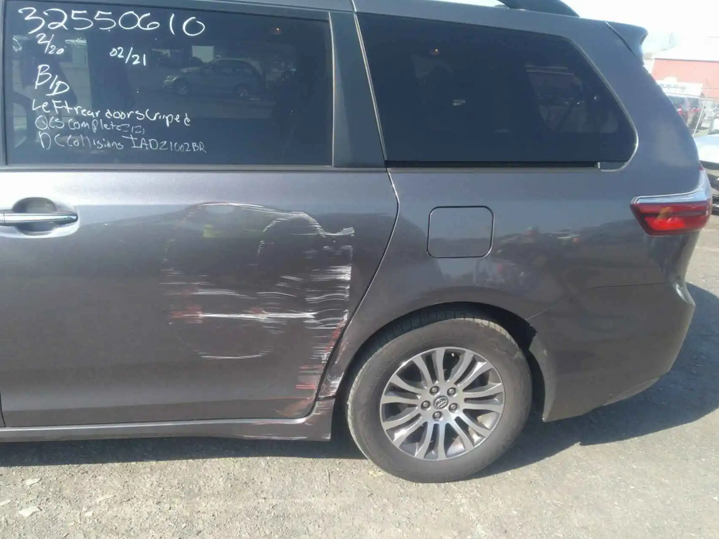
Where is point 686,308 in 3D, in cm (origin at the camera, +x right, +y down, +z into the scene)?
(140, 17, 275)

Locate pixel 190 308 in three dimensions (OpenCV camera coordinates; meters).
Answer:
(-0.62, 0.14, 2.29)

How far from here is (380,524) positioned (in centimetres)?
249

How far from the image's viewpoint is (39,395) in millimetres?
2330

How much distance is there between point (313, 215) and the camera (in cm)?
229

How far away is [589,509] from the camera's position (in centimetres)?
264

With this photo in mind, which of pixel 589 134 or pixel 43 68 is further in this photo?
pixel 589 134

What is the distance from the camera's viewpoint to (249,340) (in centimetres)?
238

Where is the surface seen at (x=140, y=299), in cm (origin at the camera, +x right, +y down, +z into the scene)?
(-78, 11, 225)

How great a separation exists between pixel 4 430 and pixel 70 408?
10.3 inches

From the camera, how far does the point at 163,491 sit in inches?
102

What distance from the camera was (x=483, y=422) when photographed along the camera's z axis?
2.72 metres

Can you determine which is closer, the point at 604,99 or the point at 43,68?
the point at 43,68

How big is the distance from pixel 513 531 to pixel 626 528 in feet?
1.51

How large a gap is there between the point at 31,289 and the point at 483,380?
70.0 inches

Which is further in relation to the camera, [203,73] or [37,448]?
[37,448]

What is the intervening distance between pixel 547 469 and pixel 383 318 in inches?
45.4

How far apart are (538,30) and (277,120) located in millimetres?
1136

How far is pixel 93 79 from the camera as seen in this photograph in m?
2.21

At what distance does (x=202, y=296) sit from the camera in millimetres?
2283

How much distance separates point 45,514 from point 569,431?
2413mm
